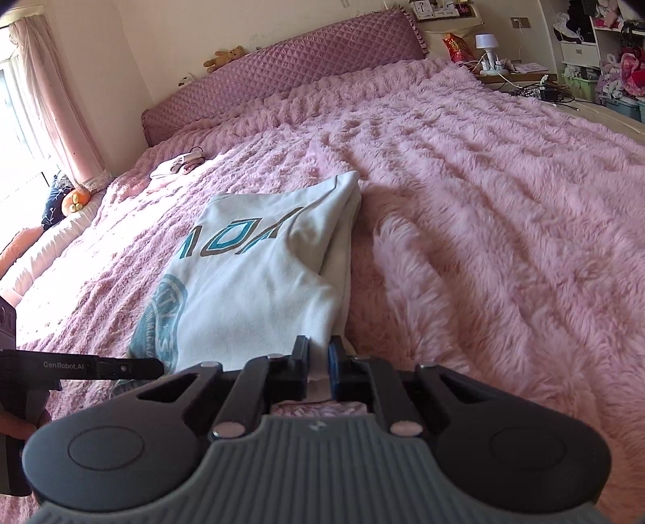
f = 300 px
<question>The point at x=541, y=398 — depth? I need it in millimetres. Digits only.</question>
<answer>110</answer>
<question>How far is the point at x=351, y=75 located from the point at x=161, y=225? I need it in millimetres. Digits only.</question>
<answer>1414</answer>
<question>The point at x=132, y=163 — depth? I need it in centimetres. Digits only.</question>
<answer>178.0</answer>
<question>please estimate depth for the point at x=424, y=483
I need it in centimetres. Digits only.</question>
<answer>4.3</answer>
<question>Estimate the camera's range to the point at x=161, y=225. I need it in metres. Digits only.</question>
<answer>0.652</answer>
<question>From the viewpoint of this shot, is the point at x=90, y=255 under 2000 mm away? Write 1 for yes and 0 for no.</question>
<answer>1</answer>
